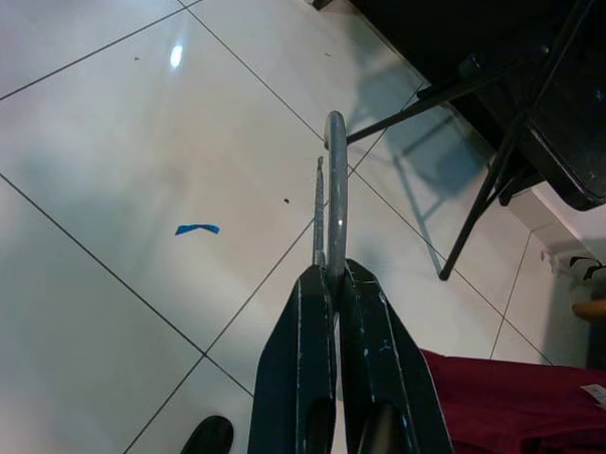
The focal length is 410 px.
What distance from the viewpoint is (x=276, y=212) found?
887 millimetres

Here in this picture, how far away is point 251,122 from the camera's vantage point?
0.930m

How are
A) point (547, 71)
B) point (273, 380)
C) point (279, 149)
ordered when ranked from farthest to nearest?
point (279, 149) → point (547, 71) → point (273, 380)

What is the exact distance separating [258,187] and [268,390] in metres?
0.830

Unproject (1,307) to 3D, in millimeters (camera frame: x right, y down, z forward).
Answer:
(-455, 122, 624)

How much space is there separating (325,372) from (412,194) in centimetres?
106.1

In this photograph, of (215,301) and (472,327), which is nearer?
(215,301)

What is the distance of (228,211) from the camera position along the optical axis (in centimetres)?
83.9

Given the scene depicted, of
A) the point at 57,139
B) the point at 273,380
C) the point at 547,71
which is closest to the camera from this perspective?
the point at 273,380

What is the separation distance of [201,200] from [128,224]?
0.146 m

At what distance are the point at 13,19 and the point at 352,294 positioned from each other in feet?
3.194

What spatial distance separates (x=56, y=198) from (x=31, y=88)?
0.725ft

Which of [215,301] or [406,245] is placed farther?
[406,245]

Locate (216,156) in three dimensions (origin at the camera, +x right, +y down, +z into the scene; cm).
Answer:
(-18.2, -15.0, 86.7)

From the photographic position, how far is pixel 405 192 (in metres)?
1.077

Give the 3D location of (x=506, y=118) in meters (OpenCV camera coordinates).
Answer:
(0.370, -0.199, 0.742)

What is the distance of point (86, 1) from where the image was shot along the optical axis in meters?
0.841

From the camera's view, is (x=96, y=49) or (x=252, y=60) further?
(x=252, y=60)

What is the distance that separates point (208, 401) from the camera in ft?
2.320

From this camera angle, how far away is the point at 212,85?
914mm

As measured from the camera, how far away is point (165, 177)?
2.645 feet

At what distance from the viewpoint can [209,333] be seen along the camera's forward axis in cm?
74.4

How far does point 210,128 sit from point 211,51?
20.0 cm
